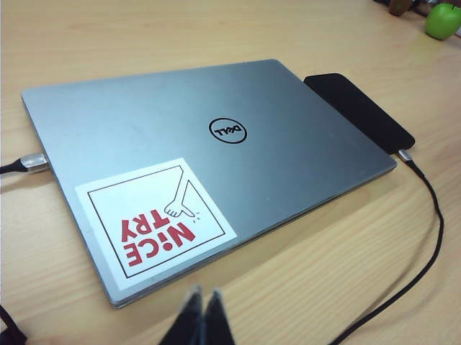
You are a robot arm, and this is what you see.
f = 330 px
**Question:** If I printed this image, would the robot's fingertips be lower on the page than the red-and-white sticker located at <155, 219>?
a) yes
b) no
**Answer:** a

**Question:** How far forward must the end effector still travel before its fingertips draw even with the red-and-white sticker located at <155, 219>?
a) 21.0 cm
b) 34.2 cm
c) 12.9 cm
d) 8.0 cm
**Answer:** c

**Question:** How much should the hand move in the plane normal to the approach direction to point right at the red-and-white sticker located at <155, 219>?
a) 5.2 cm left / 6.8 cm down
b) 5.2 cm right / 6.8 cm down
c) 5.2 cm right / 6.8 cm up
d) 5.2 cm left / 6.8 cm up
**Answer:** a

